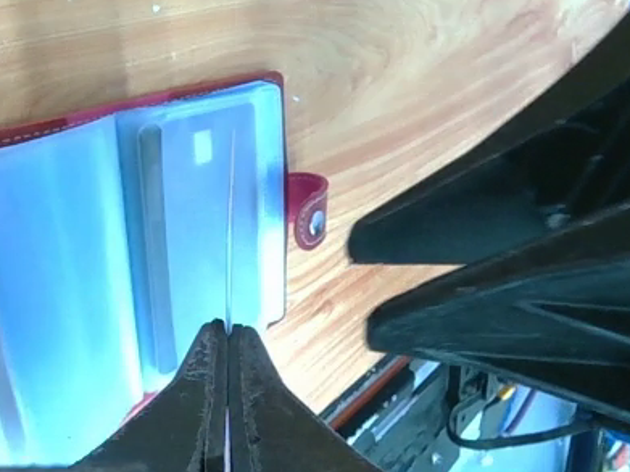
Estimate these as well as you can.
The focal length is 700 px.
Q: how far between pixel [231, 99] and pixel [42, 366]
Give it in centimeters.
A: 10.7 centimetres.
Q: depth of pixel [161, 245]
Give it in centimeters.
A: 21.9 centimetres.
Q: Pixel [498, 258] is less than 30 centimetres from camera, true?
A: Yes.
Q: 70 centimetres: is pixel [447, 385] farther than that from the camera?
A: No.
